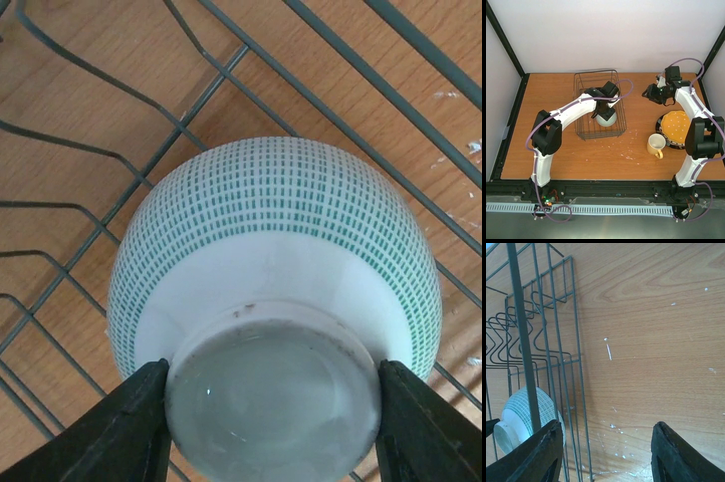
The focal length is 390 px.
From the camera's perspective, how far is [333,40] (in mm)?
167

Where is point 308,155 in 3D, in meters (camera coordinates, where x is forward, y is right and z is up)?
(0.101, 0.018, 0.022)

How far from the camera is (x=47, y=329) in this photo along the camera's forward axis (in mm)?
217

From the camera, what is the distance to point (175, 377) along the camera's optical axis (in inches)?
3.25

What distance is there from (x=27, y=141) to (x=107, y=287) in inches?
3.36

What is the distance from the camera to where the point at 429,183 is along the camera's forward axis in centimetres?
16.8

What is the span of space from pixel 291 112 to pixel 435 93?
2.47 inches

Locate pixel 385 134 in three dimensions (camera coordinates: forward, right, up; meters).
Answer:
(0.170, 0.064, 0.047)

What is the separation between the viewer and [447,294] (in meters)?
0.170

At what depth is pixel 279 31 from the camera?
17.6cm

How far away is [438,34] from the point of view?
16.1cm

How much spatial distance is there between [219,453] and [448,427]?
0.050 meters

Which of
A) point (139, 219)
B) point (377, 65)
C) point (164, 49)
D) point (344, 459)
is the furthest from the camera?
point (164, 49)

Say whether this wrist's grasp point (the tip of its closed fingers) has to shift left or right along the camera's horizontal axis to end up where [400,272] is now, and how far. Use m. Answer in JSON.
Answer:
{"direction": "right", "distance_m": 0.032}

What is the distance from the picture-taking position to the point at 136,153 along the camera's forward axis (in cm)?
19.6

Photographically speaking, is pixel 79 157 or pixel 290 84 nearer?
pixel 290 84

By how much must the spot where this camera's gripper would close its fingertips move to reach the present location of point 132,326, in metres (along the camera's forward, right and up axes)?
(0.009, -0.036, 0.013)

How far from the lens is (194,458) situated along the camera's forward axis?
87 mm

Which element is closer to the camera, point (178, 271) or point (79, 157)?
point (178, 271)

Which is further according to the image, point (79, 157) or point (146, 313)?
point (79, 157)

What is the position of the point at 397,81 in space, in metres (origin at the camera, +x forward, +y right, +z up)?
(0.166, 0.069, 0.070)

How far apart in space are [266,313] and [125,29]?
172 mm

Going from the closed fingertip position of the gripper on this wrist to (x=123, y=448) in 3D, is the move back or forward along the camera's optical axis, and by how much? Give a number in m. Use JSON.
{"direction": "back", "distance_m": 0.024}

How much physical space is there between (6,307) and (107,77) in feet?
0.443

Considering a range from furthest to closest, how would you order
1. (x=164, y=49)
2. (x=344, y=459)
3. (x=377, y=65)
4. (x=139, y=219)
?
(x=164, y=49) > (x=377, y=65) > (x=139, y=219) > (x=344, y=459)

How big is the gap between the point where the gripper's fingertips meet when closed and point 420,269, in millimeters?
49

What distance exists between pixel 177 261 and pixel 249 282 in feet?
0.063
